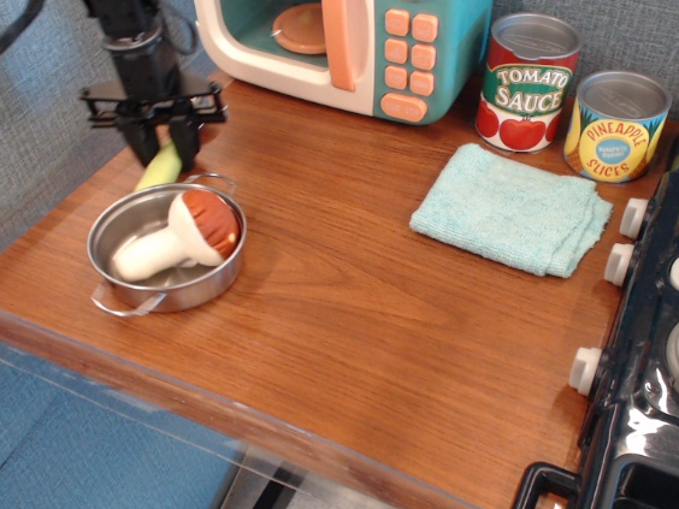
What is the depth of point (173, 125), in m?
0.528
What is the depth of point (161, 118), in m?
0.534
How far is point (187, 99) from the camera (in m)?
0.518
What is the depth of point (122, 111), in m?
0.528
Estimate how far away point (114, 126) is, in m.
0.539
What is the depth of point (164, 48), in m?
0.514
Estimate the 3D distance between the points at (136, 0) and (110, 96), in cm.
8.3
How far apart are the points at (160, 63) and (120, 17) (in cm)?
4.3
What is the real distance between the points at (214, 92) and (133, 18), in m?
0.072
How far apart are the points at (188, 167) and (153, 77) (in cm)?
7.8
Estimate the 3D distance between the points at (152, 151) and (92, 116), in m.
0.049
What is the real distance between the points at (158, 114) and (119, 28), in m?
0.073
